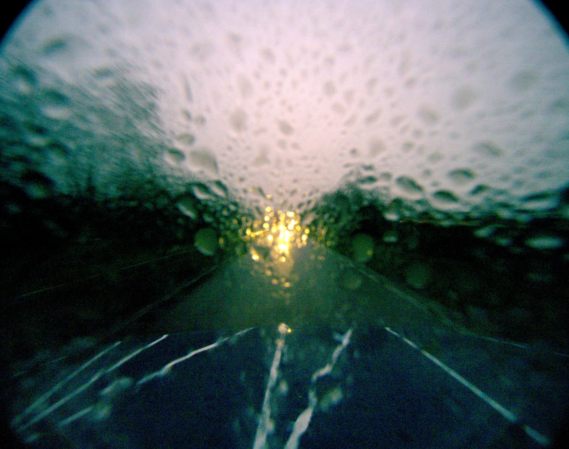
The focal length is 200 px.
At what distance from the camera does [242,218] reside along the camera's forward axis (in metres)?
64.4

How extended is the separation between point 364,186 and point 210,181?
2721 cm

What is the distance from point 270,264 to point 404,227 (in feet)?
42.5

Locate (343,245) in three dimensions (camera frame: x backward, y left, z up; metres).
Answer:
(-14.09, -4.07, -1.31)

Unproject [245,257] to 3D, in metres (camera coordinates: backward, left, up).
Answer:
(-10.51, 2.09, -1.62)

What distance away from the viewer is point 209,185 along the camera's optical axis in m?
34.4

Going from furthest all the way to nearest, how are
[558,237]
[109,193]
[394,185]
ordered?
[109,193] > [394,185] > [558,237]

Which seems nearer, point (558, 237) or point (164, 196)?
point (558, 237)

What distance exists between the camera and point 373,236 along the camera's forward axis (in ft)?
53.5

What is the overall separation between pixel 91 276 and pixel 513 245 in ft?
45.5

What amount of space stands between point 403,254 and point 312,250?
4.77m

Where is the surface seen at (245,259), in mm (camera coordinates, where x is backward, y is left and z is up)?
(-9795, 1986, -1618)

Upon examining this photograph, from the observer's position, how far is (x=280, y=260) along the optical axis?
358 inches

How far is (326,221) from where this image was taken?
43.0 m

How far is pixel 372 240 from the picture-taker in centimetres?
1652

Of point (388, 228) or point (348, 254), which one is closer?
point (348, 254)

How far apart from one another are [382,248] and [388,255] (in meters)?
3.45

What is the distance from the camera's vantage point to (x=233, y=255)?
1125 cm

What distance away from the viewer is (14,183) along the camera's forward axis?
14521 millimetres

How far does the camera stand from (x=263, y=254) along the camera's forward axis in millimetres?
11359

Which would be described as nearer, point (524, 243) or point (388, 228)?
point (524, 243)

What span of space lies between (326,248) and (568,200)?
174 ft

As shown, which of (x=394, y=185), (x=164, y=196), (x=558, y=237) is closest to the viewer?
(x=558, y=237)
